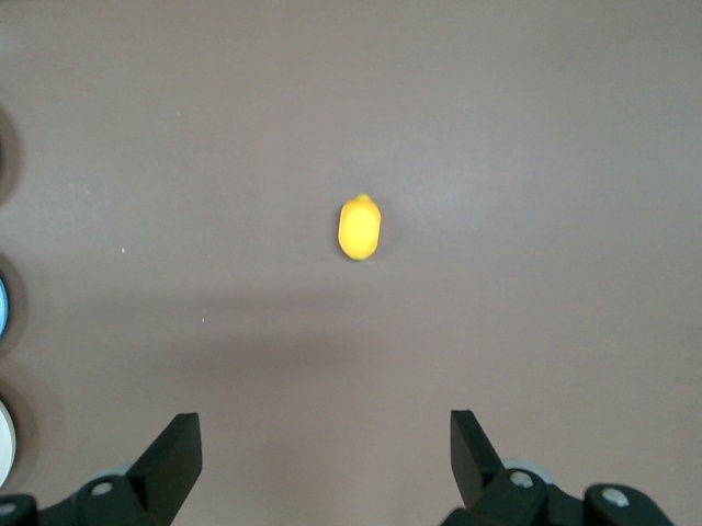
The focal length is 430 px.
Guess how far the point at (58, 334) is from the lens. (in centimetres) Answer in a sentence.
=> From the lens, the point at (58, 334) is about 65.2cm away.
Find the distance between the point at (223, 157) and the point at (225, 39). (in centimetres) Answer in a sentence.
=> Between the point at (223, 157) and the point at (225, 39), the distance is 16.7cm.
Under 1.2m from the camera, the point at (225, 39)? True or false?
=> true
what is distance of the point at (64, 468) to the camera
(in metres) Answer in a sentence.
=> The range from the camera to the point at (64, 468) is 0.670m.
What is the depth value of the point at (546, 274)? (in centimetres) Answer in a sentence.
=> In this image, the depth of the point at (546, 274) is roughly 62.8cm.
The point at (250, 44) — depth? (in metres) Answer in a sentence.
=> The range from the camera to the point at (250, 44) is 0.608m.
